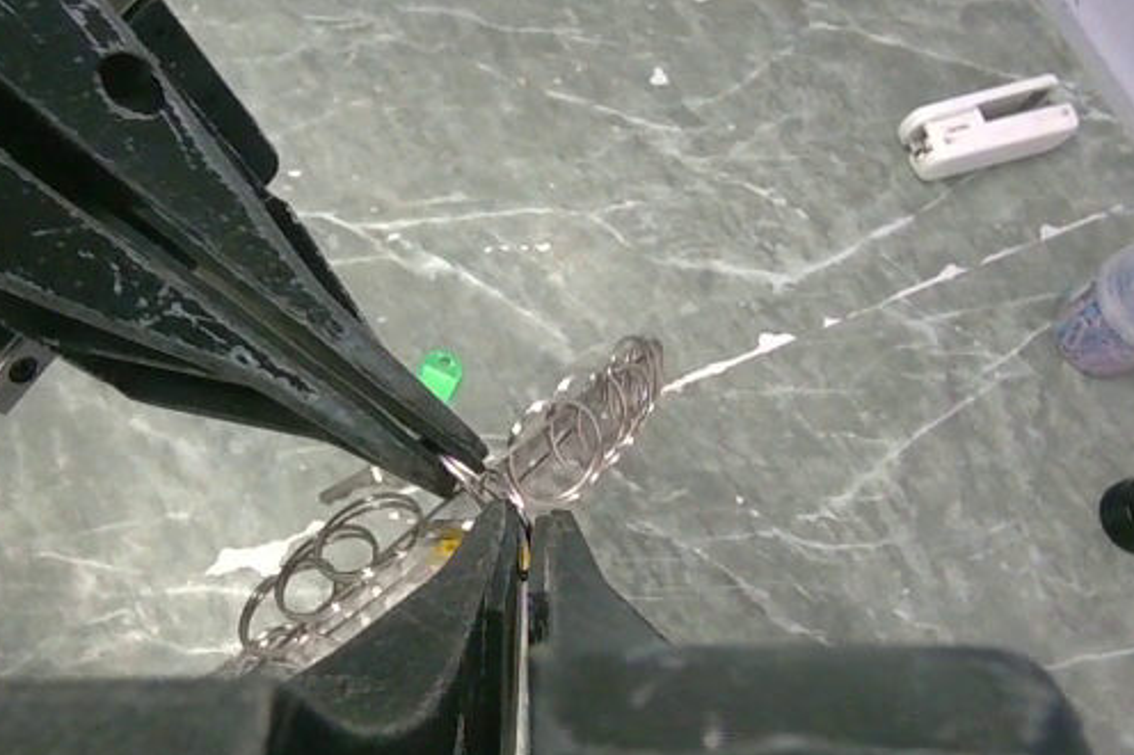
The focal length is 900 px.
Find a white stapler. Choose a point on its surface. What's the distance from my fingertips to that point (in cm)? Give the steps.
Where the fingertips would meet: at (551, 514), depth ~ 14.9 cm
White stapler: at (1007, 122), depth ~ 52.2 cm
Forward = object depth - fingertip depth = 52.2 - 14.9 = 37.3 cm
Right of the fingertips ~ 25.9 cm
Down from the fingertips ~ -18.6 cm
Total distance = sqrt(forward**2 + right**2 + down**2) = sqrt(37.3**2 + 25.9**2 + (-18.6)**2) = 49.1 cm
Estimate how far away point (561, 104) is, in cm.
52.9
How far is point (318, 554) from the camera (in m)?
0.432
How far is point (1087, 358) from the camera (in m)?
0.500
